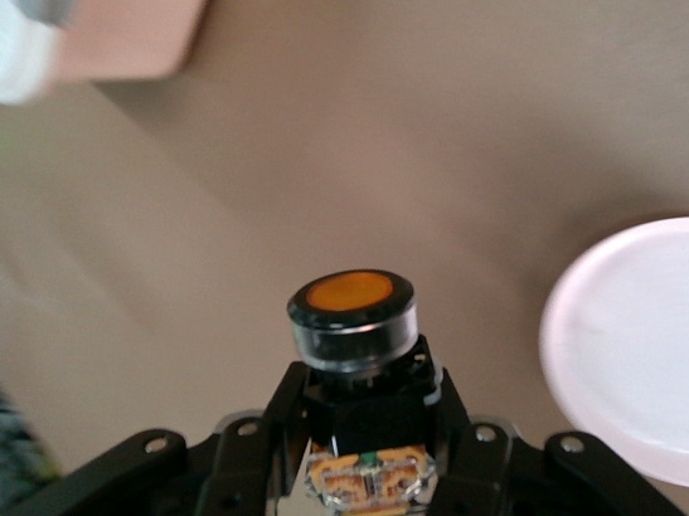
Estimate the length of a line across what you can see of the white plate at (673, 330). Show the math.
Physical span ≈ 17.9 cm
Opposite edges: (673, 219), (673, 482)
Span in pixels = 482 - 219 = 263 px
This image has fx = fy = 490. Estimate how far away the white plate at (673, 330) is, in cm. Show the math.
Depth = focal length × physical span / span in pixels = 490 × 17.9 / 263 = 33.3 cm
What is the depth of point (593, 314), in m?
0.342
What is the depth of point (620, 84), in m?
0.312
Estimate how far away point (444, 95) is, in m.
0.363
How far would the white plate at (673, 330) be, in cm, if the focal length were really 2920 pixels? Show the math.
Depth = focal length × physical span / span in pixels = 2920 × 17.9 / 263 = 198.7 cm
